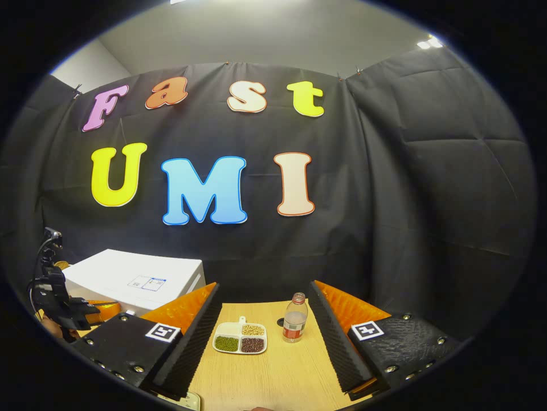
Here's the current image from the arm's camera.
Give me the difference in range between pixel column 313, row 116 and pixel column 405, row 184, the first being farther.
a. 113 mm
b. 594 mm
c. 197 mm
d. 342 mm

c

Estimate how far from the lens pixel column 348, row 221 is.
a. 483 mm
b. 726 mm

b

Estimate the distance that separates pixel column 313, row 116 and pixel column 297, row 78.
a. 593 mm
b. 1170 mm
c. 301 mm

c

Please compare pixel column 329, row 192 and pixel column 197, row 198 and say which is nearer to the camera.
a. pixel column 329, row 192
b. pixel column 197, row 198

b

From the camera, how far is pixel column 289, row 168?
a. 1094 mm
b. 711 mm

b

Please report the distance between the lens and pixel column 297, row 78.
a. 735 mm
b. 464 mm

a

